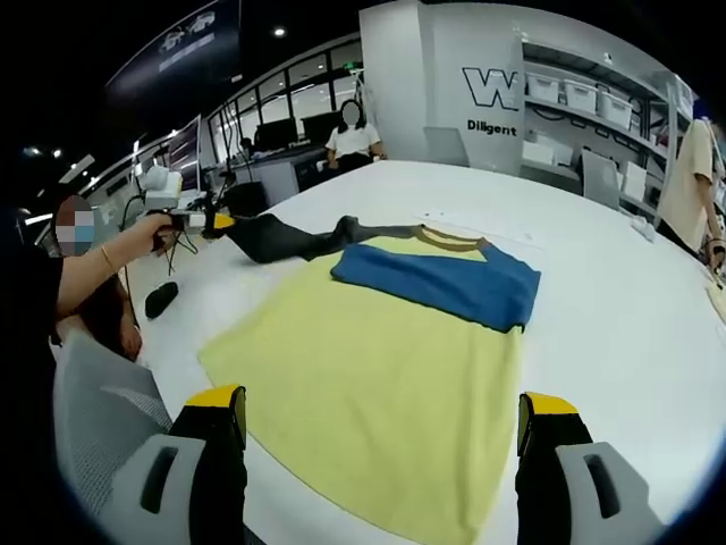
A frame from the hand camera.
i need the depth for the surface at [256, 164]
80.9 in
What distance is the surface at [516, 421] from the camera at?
6.6 in
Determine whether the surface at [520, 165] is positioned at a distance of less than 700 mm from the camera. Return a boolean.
false
